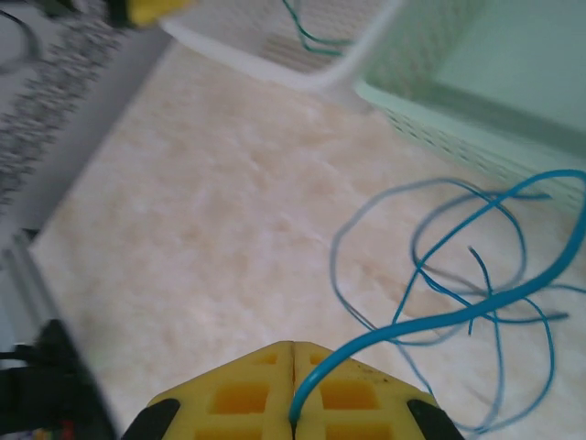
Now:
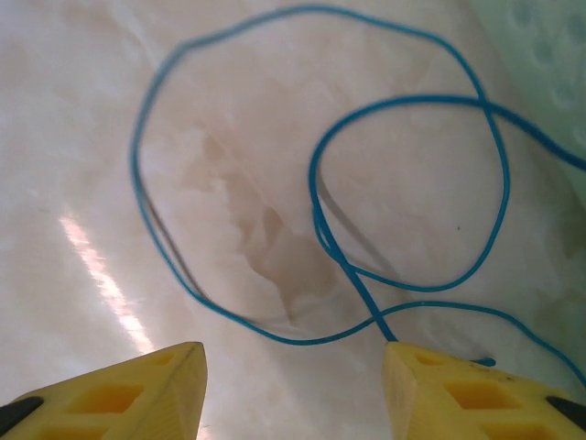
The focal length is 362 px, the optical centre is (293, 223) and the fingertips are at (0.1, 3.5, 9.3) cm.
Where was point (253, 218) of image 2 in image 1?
[396, 292]
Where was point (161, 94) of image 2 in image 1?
[337, 257]
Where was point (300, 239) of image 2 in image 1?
[423, 292]
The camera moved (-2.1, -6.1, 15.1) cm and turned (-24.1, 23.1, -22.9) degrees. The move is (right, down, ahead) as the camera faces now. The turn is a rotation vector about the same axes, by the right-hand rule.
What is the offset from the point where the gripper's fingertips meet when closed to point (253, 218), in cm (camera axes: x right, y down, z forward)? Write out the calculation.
Same point in image 1: (396, 292)
Lens distortion: small
Corrected for the turn = (396, 292) rotated by (24.1, -23.1, 22.9) degrees = (245, 144)
Shift in y = 144 - 218 = -74 px
Pixels from centre = 144 - 223 = -79 px
Depth = (focal length × move down - pixels from centre × move ahead) / shift = (362 × (-6.1) - (-79) × 15.1) / (-74) = (-2208.2 - (-1192.9)) / (-74) = -1015.3 / (-74) = 13.7 cm
Right of the camera = (x - centre x) × depth / focal length = (253 - 293) × 13.7 / 362 = -1.5 cm
Down from the camera = (y - centre y) × depth / focal length = (218 - 223) × 13.7 / 362 = -0.2 cm
From the fingertips = (right, down, depth) - fingertips = (-1.5, -0.2, 13.7) - (0.1, 3.5, 9.3) = (-1.6, -3.7, 4.4) cm
Is that point where the fingertips would close? no
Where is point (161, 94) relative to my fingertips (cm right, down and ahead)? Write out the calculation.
Same point in image 1: (337, 257)
Lens distortion: small
Corrected for the turn = (337, 257) rotated by (24.1, -23.1, 22.9) degrees = (203, 85)
Shift in x = 203 - 161 = 42 px
Pixels from centre = 203 - 293 = -90 px
Depth = (focal length × move right - pixels from centre × move ahead) / shift = (362 × (-2.1) - (-90) × 15.1) / 42 = (-760.2 - (-1359)) / 42 = 598.8 / 42 = 14.3 cm
Right of the camera = (x - centre x) × depth / focal length = (161 - 293) × 14.3 / 362 = -5.2 cm
Down from the camera = (y - centre y) × depth / focal length = (94 - 223) × 14.3 / 362 = -5.1 cm
From the fingertips = (right, down, depth) - fingertips = (-5.2, -5.1, 14.3) - (0.1, 3.5, 9.3) = (-5.3, -8.6, 5.0) cm
Is that point where the fingertips would close? no
